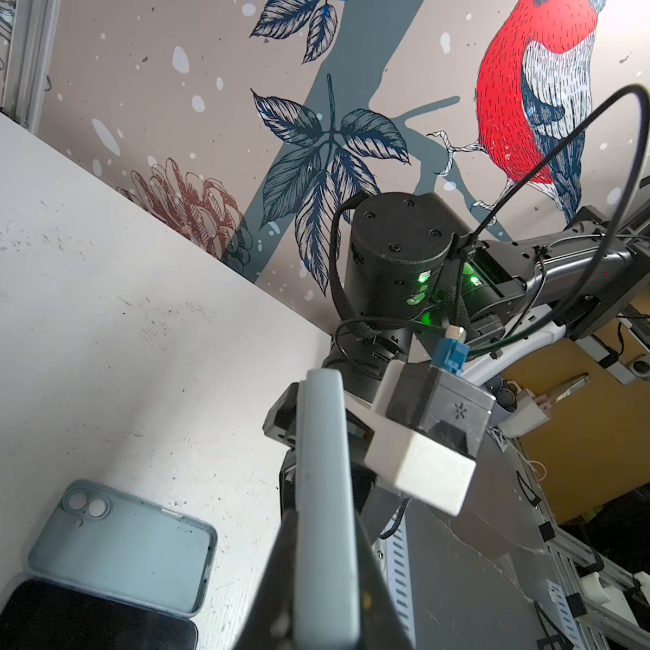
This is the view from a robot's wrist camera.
Operator: How long is the pale blue phone case located at 116,547, as best you can tell?
Options: 5.8 in | 10.6 in | 3.2 in
Robot: 5.8 in
Operator: Of the pale blue phone case located at 116,547 and the dark phone located at 51,617, which one is farther from the camera?
Options: the pale blue phone case | the dark phone
Robot: the pale blue phone case
Operator: Tell me the distance between the pale blue phone case located at 116,547 and the dark phone located at 51,617.
Options: 3.9 in | 2.4 in
Robot: 2.4 in
